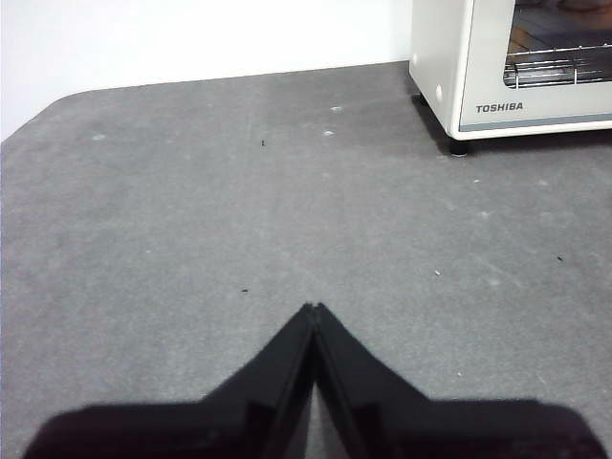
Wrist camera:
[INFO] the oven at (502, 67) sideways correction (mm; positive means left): -158
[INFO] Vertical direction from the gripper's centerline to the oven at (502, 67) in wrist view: up
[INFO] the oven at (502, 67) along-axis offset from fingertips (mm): 287
